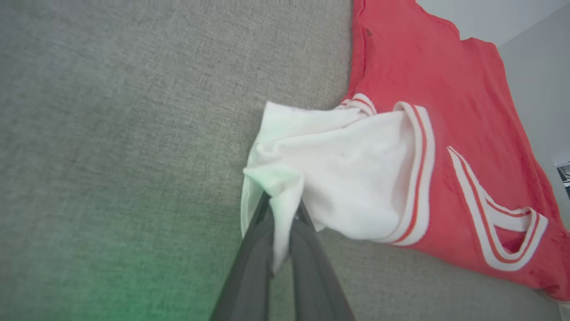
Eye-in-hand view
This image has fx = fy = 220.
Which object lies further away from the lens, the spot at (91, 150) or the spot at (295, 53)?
the spot at (295, 53)
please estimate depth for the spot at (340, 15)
17.1 cm
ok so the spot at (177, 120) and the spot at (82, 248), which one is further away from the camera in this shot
the spot at (177, 120)
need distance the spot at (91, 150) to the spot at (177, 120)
3.2 cm
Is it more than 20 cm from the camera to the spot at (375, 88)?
no
